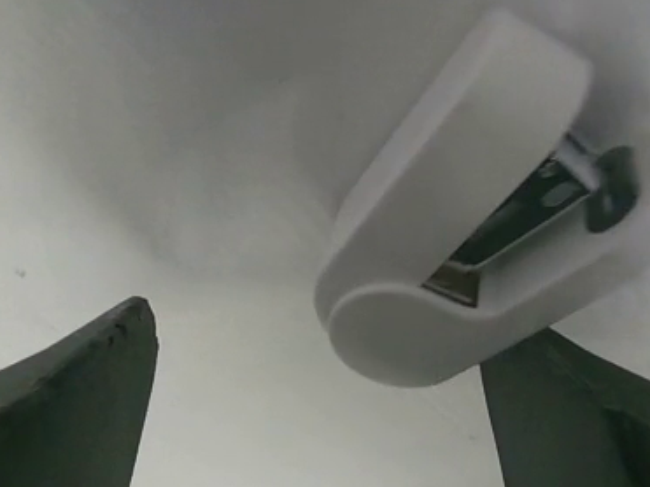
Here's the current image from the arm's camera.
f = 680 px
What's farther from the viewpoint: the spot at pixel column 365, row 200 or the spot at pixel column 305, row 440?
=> Of the spot at pixel column 365, row 200 and the spot at pixel column 305, row 440, the one sitting further away is the spot at pixel column 305, row 440.
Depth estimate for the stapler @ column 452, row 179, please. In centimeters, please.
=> The estimated depth of the stapler @ column 452, row 179 from the camera is 10.3 cm.
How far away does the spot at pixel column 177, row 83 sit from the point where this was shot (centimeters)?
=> In camera coordinates, the spot at pixel column 177, row 83 has a depth of 12.5 cm.
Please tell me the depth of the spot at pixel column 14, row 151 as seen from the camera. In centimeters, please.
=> The depth of the spot at pixel column 14, row 151 is 14.5 cm.
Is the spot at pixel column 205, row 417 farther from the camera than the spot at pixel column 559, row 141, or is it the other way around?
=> Comparing how far the spot at pixel column 205, row 417 and the spot at pixel column 559, row 141 are from the camera, the farther is the spot at pixel column 205, row 417.
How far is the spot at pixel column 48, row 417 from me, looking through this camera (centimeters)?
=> The spot at pixel column 48, row 417 sits 9.1 cm from the camera.
